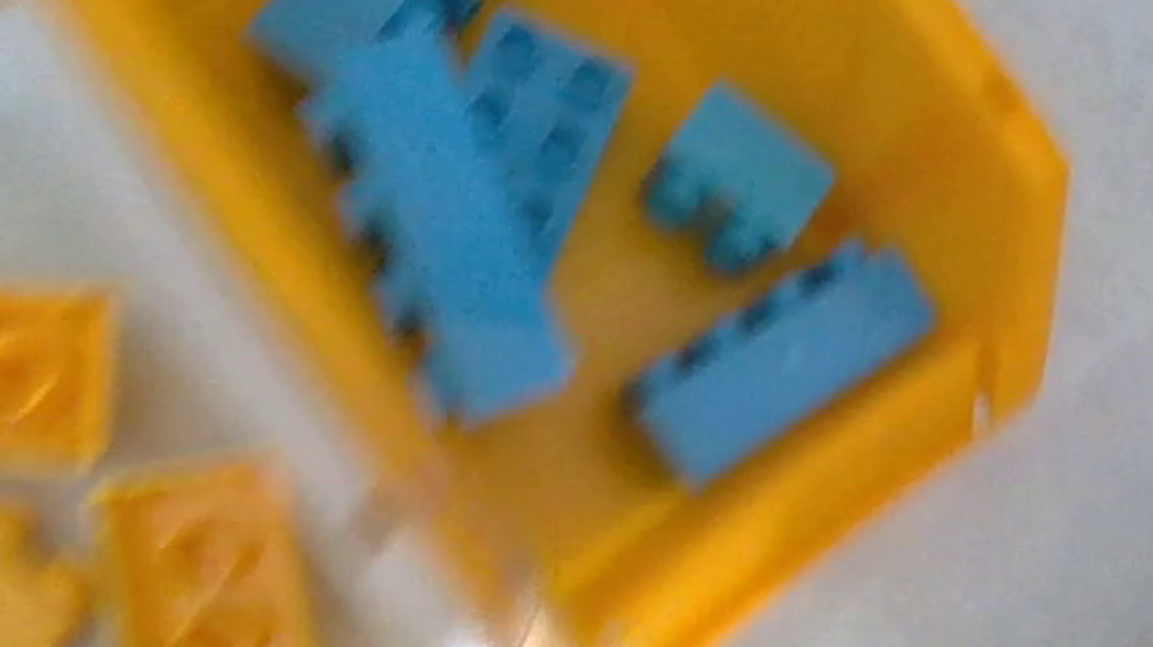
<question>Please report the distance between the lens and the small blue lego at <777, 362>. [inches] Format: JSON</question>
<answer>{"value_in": 8.1}</answer>
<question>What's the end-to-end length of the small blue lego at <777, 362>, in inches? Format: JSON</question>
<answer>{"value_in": 2.5}</answer>
